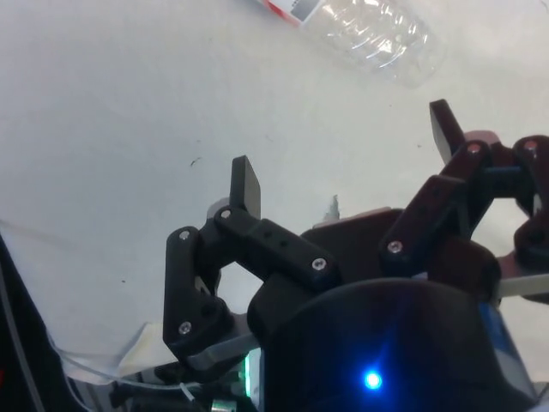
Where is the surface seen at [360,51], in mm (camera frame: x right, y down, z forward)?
(63, -121, 390)

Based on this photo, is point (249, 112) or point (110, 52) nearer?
point (110, 52)

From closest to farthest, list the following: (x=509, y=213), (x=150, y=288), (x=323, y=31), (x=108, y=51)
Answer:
(x=323, y=31) → (x=108, y=51) → (x=509, y=213) → (x=150, y=288)

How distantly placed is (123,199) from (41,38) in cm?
18.1

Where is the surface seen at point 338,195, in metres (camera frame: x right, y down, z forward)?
(0.067, -0.022, 0.564)

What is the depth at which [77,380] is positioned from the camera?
2.596 ft

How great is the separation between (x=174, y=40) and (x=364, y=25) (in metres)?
0.161

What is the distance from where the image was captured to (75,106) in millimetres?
478

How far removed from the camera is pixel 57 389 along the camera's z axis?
0.836 metres

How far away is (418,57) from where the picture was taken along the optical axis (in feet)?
1.293

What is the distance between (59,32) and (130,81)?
0.218 feet

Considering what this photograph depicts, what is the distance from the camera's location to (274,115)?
0.492 metres

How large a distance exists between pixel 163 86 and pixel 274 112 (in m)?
0.103

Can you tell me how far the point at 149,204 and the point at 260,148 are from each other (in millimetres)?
140

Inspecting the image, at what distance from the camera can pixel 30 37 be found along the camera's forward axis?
1.418ft

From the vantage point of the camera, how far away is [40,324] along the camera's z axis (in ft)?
2.330

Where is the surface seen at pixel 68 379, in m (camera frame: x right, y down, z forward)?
(-0.324, 0.256, 0.820)

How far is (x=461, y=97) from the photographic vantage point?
1.600 ft

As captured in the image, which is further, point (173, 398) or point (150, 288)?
point (173, 398)

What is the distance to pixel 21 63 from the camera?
0.448m

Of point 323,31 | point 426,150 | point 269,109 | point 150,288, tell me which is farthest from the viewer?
point 150,288

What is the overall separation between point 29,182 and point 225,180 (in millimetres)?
198

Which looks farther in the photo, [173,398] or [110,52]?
[173,398]
